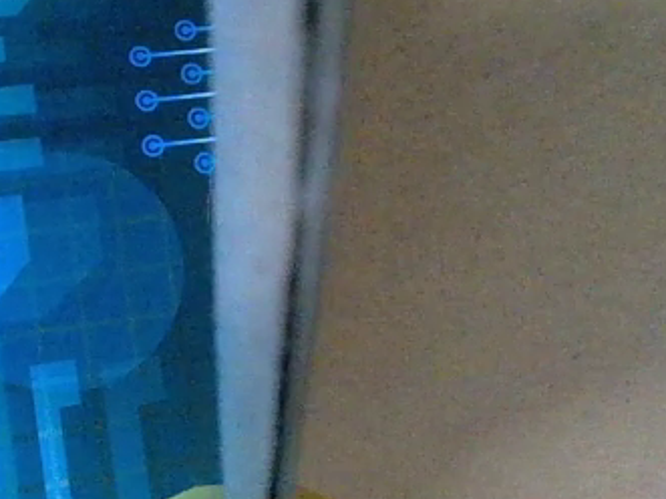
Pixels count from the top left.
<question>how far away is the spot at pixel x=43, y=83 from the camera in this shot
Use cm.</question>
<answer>59</answer>
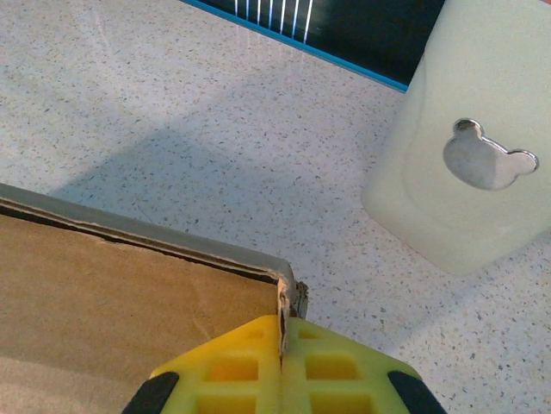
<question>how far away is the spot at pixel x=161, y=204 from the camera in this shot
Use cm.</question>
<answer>30</answer>
